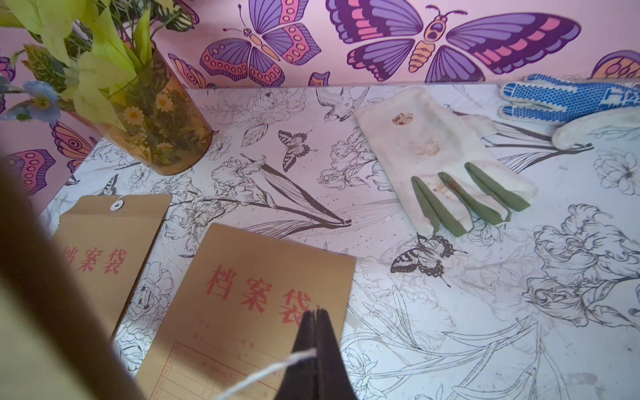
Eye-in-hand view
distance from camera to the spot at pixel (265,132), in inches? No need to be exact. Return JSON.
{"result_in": 18}
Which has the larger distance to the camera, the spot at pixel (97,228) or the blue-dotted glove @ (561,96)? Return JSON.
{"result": "spot at pixel (97,228)"}
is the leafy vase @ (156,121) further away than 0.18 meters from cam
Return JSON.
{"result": true}
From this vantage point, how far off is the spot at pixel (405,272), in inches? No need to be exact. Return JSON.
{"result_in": 11}
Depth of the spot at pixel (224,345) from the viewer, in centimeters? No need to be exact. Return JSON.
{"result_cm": 28}
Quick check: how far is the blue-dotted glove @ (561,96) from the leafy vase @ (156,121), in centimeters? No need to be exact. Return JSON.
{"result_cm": 62}
